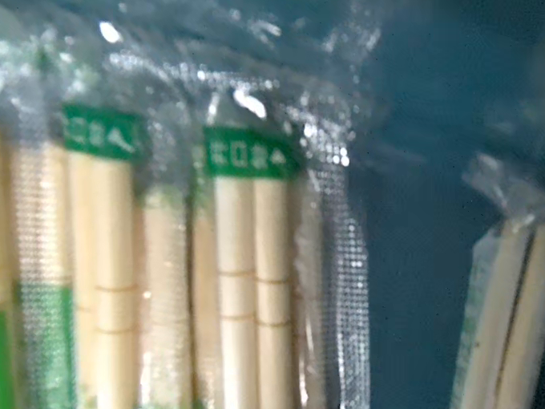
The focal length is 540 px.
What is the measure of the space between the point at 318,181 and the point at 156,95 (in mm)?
24

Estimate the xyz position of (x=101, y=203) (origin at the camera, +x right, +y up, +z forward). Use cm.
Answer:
(-2.3, -0.1, 8.9)

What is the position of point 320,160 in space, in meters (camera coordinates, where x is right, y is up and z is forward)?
(0.008, 0.006, 0.085)

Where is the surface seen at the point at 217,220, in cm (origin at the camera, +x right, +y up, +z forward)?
(-0.7, -0.3, 8.5)

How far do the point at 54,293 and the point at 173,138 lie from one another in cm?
2.9

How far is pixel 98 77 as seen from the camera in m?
0.089

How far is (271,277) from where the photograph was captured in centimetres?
8.4

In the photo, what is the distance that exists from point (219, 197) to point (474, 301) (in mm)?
42

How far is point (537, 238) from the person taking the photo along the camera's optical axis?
0.078 metres

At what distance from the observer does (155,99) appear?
87mm

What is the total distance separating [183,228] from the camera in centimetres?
8.8

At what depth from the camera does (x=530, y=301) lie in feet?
0.257

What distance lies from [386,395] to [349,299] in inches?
0.68

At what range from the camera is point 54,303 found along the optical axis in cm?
9.5

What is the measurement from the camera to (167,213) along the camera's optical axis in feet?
0.290

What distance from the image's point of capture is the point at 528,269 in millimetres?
78
